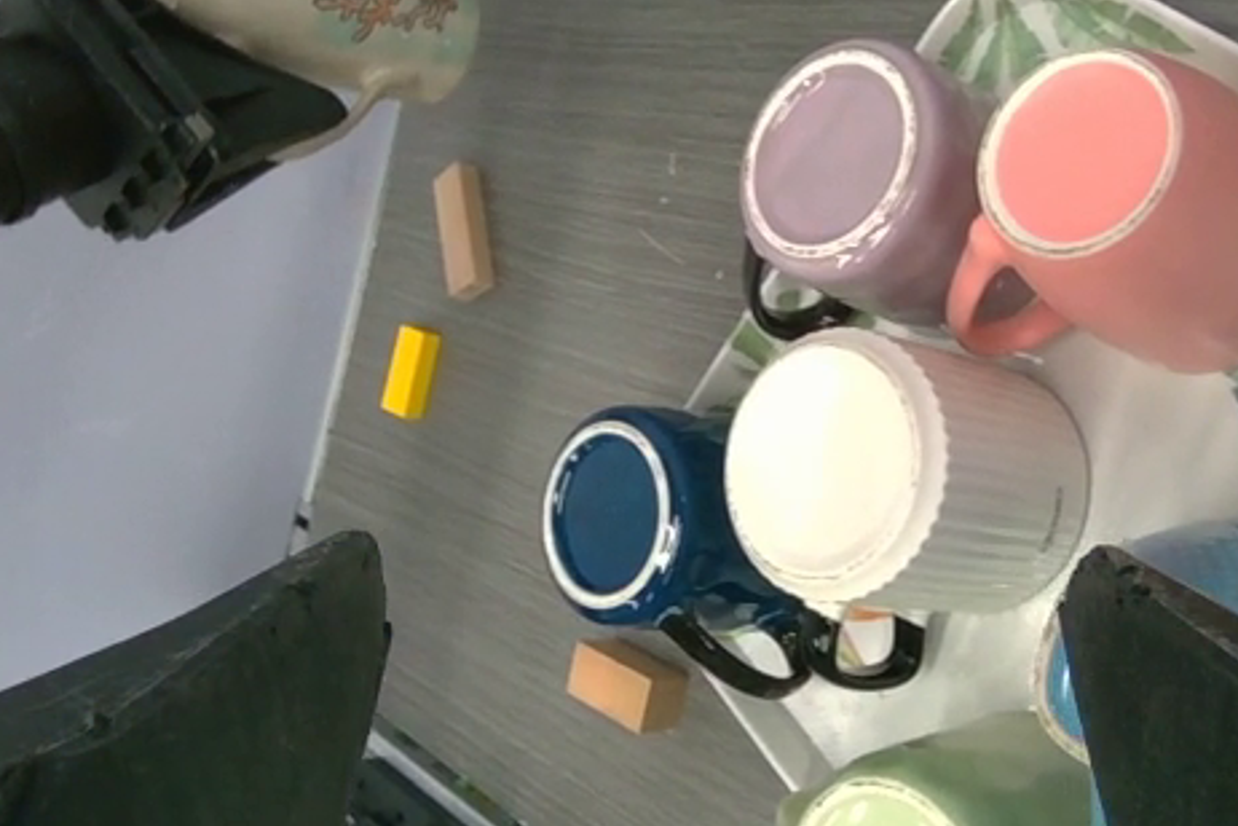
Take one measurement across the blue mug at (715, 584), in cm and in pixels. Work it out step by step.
Real size ~ 13.3 cm
Edge pixels: (574, 430), (804, 680)
Apparent size = sqrt((804 - 574)**2 + (680 - 430)**2) = 340 px
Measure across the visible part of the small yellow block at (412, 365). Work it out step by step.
Real size ~ 5.4 cm
Edge pixels: (399, 417), (423, 327)
Apparent size = sqrt((423 - 399)**2 + (417 - 327)**2) = 93 px
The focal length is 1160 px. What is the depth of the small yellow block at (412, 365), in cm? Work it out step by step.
Distance from the camera = focal length * real size / apparent size = 1160 * 5.4 / 93 = 67.4 cm
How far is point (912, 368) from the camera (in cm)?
34.1
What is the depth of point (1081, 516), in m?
0.394
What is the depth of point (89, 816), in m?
0.081
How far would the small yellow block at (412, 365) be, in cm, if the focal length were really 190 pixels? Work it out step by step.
Distance from the camera = focal length * real size / apparent size = 190 * 5.4 / 93 = 11.0 cm
